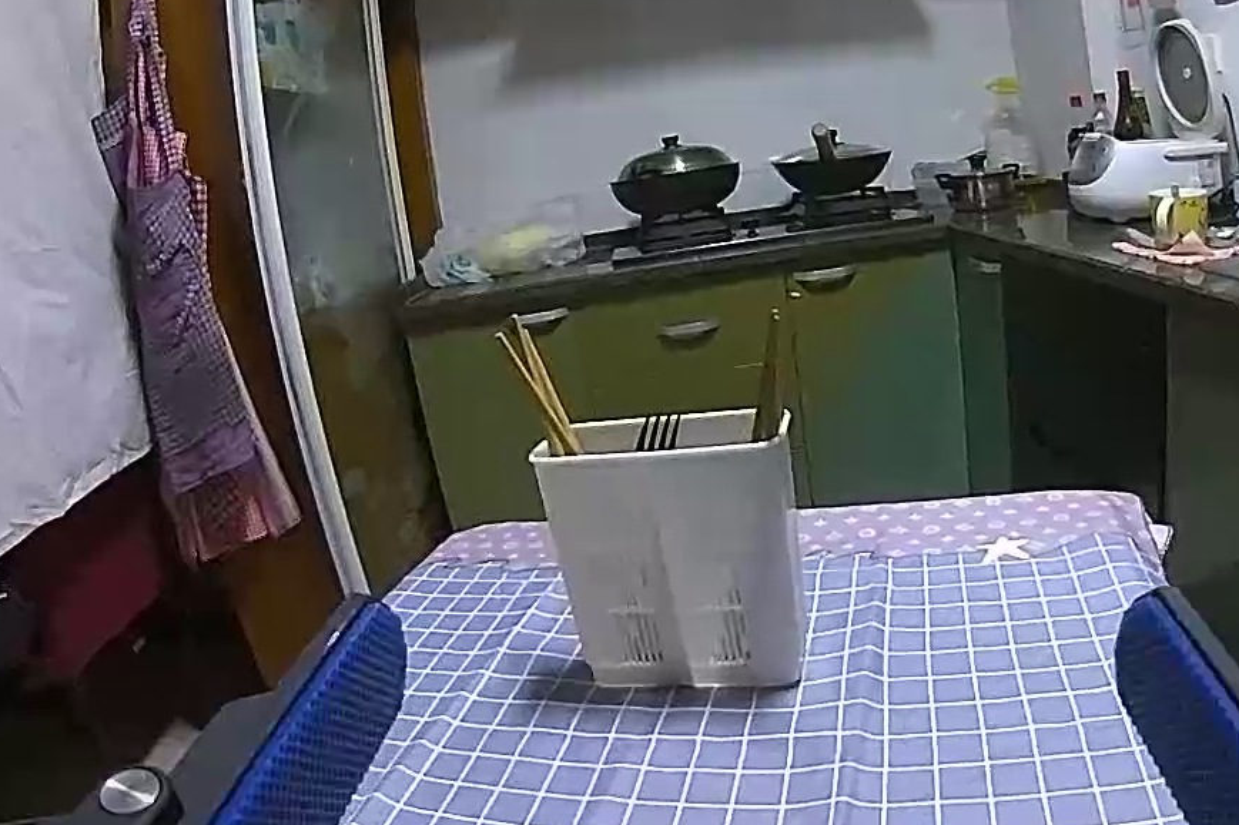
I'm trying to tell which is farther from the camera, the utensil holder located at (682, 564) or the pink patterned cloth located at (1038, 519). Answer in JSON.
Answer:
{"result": "pink patterned cloth"}
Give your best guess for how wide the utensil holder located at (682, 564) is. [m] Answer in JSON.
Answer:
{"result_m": 0.140}
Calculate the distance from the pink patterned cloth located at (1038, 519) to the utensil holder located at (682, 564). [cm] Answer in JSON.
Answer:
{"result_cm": 32.3}
